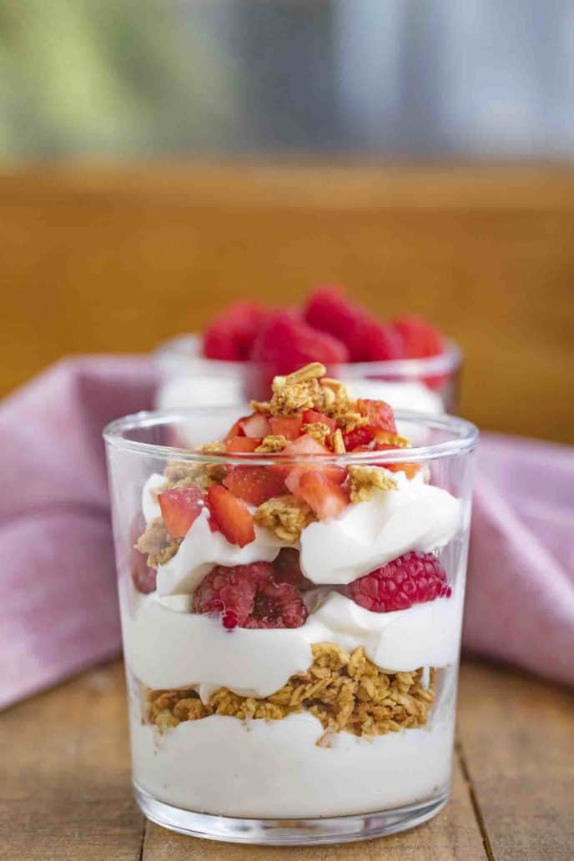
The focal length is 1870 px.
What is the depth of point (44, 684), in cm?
52.7
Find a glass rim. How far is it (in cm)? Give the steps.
Position in the image: (269, 459)
Edge pixels: (102, 433), (475, 443)
Size in pixels = sqrt((475 - 102)^2 + (443 - 433)^2) = 373 px
Physical size ≈ 8.5 cm
Depth = focal length * physical size / size in pixels = 1870 * 8.5 / 373 = 42.6 cm
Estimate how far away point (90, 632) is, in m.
0.553
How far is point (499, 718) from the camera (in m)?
0.508
